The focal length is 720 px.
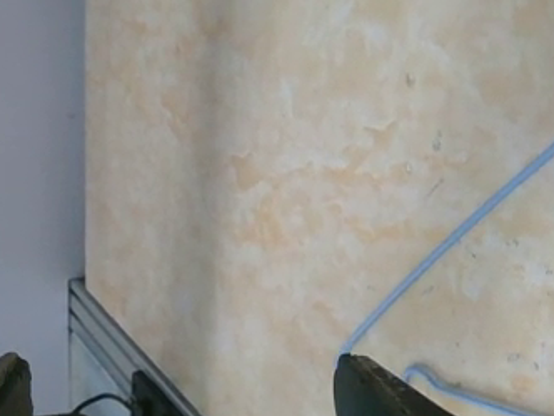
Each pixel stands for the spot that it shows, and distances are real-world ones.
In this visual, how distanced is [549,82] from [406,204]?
10.6 centimetres

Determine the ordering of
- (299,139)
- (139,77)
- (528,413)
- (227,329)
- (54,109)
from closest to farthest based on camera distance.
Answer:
(528,413)
(299,139)
(227,329)
(139,77)
(54,109)

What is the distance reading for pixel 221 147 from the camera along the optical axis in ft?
1.871

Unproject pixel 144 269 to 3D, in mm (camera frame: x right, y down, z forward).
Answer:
(-134, 62, 717)

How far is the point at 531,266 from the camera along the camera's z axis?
35.3 cm

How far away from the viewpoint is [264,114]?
520 millimetres

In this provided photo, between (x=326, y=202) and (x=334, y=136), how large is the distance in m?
0.043

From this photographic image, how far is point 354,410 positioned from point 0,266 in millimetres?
802

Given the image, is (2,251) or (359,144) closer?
(359,144)

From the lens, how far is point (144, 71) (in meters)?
0.666

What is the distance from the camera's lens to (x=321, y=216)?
47.7cm

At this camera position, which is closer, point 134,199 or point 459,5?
point 459,5

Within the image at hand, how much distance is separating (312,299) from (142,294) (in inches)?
11.23

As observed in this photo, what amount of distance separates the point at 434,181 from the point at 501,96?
59 millimetres

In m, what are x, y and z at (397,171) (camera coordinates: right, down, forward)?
(0.067, -0.020, 0.418)

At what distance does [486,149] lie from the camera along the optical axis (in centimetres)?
36.7

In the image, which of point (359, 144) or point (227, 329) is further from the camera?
point (227, 329)

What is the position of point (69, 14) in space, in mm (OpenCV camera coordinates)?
(-233, -216, 804)

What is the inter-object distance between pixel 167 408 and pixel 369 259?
1.107ft

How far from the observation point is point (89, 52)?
0.772 metres

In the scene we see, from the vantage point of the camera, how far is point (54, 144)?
0.841 m

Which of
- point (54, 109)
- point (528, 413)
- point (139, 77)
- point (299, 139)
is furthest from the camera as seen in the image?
point (54, 109)

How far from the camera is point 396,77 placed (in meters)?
0.412
